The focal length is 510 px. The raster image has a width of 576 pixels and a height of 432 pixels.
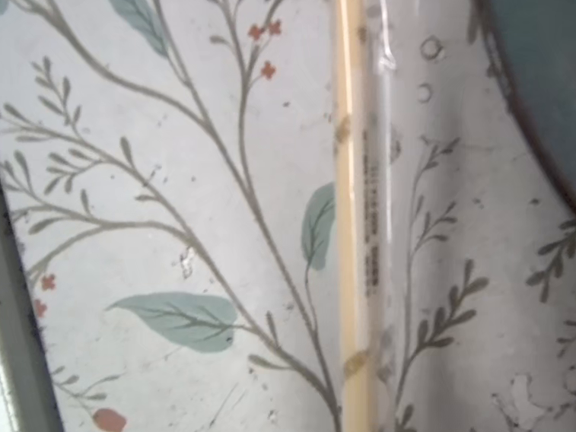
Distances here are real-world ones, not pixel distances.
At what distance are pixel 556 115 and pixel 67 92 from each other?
129 mm

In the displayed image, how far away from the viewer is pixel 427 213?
13.9 cm

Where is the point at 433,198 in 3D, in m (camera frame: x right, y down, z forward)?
(0.042, -0.005, 0.138)

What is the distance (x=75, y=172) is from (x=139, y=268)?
0.030 metres

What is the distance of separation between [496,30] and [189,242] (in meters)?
0.094

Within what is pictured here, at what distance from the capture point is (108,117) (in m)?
0.149

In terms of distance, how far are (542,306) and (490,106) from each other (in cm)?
5.4

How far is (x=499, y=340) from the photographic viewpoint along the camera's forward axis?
136mm

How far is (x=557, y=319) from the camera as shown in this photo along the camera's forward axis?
0.440 feet

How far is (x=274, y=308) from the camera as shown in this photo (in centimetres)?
14.3

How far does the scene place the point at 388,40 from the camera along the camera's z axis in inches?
5.52

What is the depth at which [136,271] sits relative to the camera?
147 mm

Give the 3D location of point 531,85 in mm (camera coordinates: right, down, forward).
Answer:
(58, -29, 114)

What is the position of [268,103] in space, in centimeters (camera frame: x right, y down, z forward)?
(-0.4, -2.9, 14.4)

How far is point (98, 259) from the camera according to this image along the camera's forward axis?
0.149 m

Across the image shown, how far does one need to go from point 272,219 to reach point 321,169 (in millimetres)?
19

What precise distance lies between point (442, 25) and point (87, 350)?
12.9 centimetres

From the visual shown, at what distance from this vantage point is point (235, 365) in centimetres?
14.4
